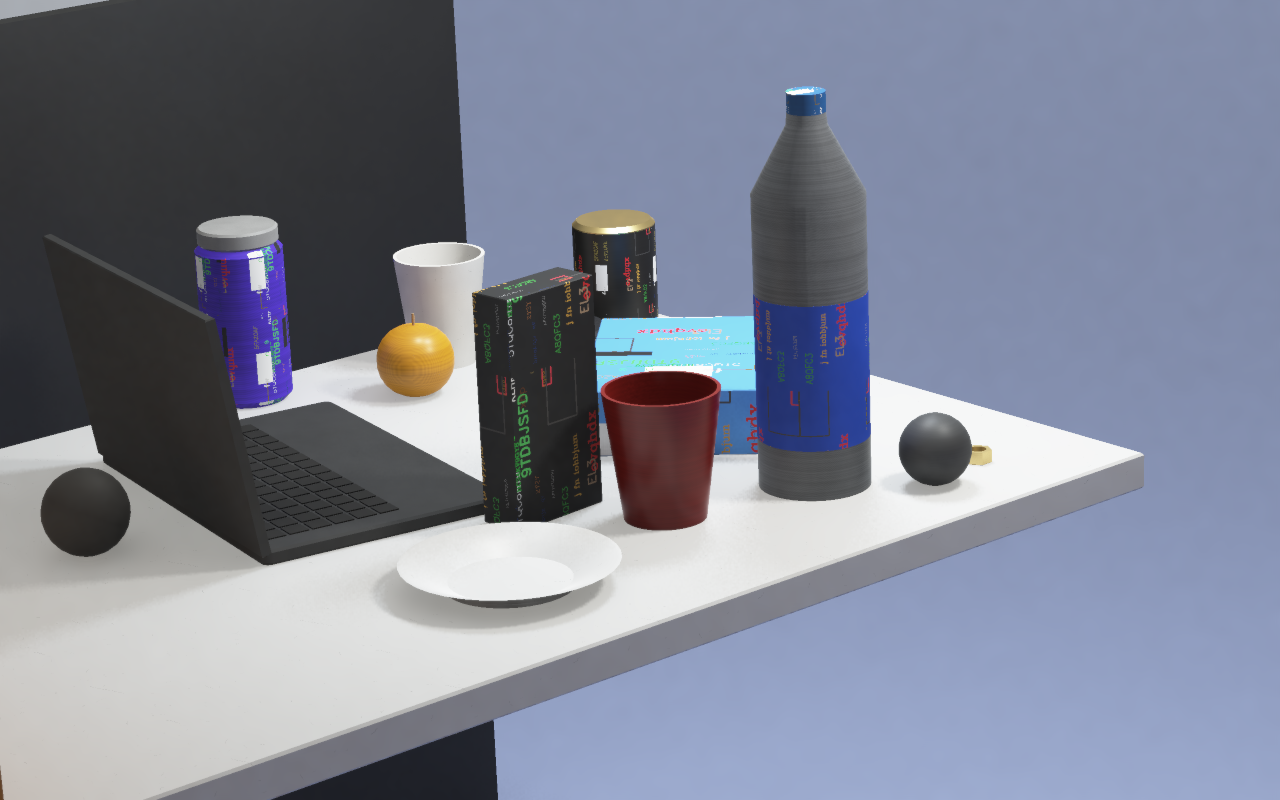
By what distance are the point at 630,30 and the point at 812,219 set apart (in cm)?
512.2

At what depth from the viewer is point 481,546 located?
8.081 feet

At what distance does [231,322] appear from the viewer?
2.81m

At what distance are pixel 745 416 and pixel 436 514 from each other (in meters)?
0.28

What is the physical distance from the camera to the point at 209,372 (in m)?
2.42

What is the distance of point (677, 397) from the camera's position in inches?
100.45

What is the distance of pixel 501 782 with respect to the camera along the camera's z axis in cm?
363.3

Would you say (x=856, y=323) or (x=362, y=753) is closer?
(x=362, y=753)

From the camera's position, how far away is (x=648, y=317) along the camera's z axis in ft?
9.75

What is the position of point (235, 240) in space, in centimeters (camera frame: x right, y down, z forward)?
(-33.8, -13.3, 279.4)

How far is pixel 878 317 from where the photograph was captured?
208.19 inches

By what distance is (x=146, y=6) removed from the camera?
3001 mm

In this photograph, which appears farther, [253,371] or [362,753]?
[253,371]

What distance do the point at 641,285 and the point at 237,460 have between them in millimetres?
617

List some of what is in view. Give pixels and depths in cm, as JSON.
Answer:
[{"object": "box", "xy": [538, 396], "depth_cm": 250.5}, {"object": "nut", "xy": [981, 455], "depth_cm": 262.3}]

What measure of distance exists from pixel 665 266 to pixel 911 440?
10.114ft

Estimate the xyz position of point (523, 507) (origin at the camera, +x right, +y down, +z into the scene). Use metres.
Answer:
(-0.088, 0.081, 2.516)

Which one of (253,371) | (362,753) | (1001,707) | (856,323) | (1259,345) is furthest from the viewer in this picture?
(1259,345)
